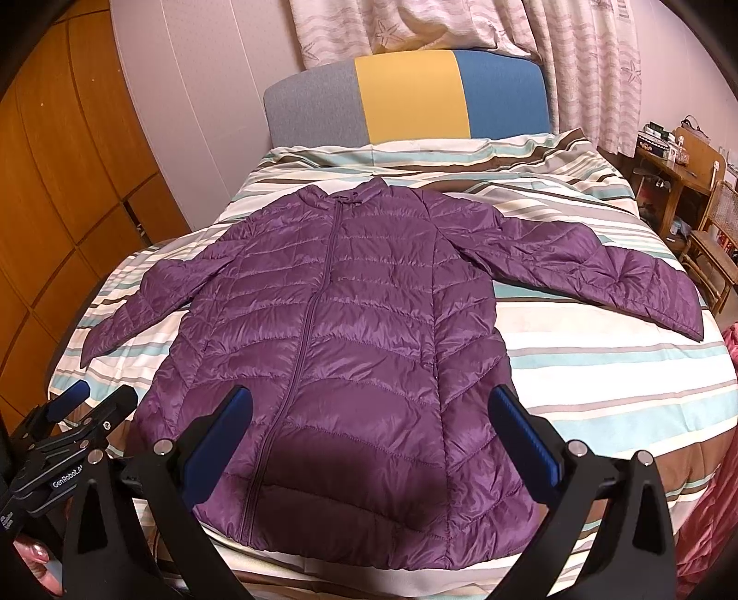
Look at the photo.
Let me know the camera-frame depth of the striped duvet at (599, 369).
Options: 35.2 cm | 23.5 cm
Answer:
23.5 cm
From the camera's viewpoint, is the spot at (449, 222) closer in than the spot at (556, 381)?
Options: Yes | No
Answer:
No
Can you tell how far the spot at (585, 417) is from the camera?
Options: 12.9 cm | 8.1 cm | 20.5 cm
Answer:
20.5 cm
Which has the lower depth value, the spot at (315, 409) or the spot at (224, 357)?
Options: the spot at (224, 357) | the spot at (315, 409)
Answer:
the spot at (315, 409)
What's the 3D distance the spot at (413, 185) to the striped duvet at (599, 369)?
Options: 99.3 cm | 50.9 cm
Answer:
50.9 cm
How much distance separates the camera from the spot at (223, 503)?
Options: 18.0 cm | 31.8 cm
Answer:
18.0 cm
